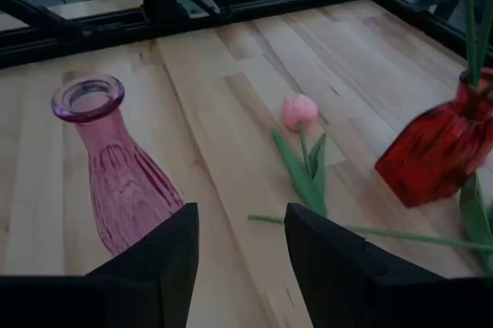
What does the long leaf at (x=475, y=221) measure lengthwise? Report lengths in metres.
0.048 m
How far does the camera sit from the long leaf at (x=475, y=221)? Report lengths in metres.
0.236 m
